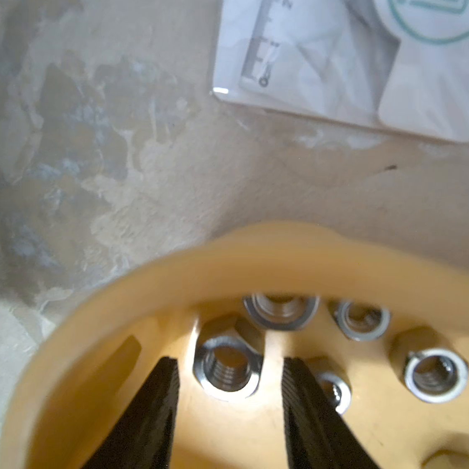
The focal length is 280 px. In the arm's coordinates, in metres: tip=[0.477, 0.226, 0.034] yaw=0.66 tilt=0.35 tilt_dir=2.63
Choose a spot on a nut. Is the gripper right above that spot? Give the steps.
Nut: pixel (230, 345)
Where the gripper would land: (232, 375)
Gap right in the image ≈ 0.000 m
Gap up in the image ≈ 0.011 m
Image right, in the arm's axes = (cos(yaw), sin(yaw)) = (cos(0.66), sin(0.66)) = (0.790, 0.613)
Image up, in the arm's axes = (-sin(yaw), cos(yaw)) = (-0.613, 0.790)
Move = gap right × image right + gap up × image up = 0.000 × (0.790, 0.613) + 0.011 × (-0.613, 0.790) = (-0.007, 0.009) m
Goal = tip + move = (0.477, 0.226) + (-0.007, 0.009) = (0.470, 0.235) m
Distance to move = √((-0.007)² + 0.009²) = 0.011 m
Lined up (within 0.02 m)? 0.011 < 0.02, so yes
